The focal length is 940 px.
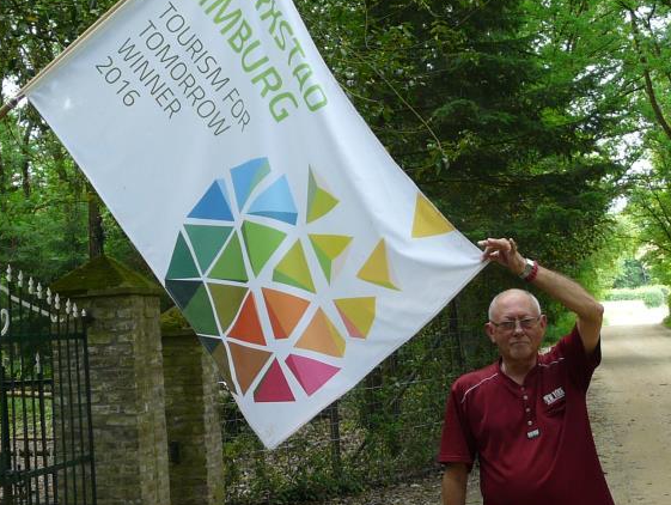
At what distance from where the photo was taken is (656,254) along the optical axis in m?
51.1

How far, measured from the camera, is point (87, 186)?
38.1 feet

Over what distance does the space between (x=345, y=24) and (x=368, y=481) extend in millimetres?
5396

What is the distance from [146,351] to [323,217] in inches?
172

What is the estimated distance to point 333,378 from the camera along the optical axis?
12.6ft

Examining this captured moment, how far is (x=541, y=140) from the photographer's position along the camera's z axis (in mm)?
14090

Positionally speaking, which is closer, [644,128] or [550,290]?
[550,290]

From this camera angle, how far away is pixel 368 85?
1082 cm

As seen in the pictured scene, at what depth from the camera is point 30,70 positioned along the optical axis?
283 inches

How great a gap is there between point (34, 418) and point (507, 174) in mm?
8817

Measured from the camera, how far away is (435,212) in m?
4.04

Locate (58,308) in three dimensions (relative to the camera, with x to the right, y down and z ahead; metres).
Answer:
(-2.09, 0.42, 7.17)

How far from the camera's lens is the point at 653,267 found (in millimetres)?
52269

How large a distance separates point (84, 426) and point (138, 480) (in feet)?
2.04

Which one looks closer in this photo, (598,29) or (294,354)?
(294,354)

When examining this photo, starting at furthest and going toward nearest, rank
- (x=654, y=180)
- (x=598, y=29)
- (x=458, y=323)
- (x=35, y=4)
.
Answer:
(x=654, y=180)
(x=598, y=29)
(x=458, y=323)
(x=35, y=4)

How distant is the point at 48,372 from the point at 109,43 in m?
4.23

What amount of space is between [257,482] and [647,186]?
31.1 meters

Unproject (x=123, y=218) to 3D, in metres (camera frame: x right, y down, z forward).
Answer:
(-0.89, -0.14, 4.00)

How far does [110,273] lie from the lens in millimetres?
7854

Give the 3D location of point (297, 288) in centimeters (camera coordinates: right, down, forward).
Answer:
(-16, 15, 391)

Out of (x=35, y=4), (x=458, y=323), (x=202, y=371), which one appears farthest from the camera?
(x=458, y=323)

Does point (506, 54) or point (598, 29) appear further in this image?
point (598, 29)
